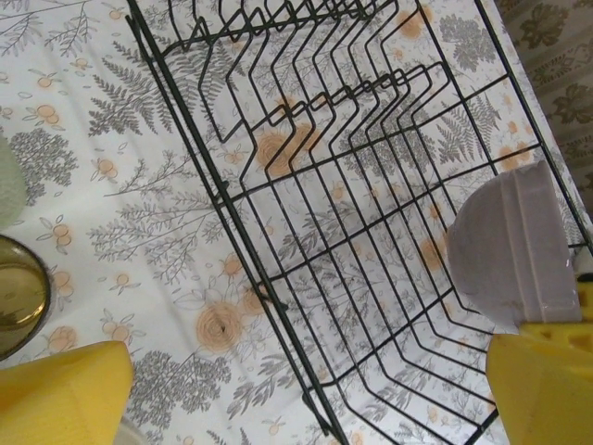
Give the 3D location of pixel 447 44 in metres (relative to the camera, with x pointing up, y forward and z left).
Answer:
(0.252, 0.507, -0.209)

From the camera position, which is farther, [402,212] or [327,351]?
[402,212]

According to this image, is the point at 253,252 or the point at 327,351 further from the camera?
the point at 327,351

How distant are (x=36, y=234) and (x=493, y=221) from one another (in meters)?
0.316

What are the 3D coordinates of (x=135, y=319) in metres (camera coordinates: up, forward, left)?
(-0.077, 0.287, 0.131)

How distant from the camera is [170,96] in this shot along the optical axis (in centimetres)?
32.8

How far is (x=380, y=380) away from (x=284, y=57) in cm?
35.6

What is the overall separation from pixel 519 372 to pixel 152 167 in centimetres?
30.3

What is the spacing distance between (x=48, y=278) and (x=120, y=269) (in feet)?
0.161

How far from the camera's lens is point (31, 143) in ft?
0.907

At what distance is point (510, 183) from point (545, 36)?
557 mm

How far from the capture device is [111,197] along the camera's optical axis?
0.294 m

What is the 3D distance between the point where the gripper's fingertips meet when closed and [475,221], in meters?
0.172

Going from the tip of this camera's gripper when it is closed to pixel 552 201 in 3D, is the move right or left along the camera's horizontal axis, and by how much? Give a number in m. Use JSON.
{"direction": "right", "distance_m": 0.132}

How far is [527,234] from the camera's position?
0.638 ft

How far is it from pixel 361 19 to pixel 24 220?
0.411m

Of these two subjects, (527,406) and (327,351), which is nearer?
(527,406)

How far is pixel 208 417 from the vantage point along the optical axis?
298 mm

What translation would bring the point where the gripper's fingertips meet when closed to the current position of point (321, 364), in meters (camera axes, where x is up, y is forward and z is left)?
(-0.102, 0.253, -0.019)

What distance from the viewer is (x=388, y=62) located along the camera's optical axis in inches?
17.72

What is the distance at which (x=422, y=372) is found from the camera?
39.6 cm

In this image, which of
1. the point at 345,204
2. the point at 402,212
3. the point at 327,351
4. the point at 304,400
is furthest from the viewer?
the point at 402,212

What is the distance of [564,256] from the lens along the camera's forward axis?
184mm

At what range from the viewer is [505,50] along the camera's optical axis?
56.6 cm

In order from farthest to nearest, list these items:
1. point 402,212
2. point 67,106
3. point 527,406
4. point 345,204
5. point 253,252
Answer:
point 402,212
point 345,204
point 67,106
point 253,252
point 527,406

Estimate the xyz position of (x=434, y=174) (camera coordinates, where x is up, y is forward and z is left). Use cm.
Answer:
(6.1, 45.4, -16.9)

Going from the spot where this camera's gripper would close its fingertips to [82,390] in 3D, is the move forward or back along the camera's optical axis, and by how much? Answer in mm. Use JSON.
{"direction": "back", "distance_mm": 19}
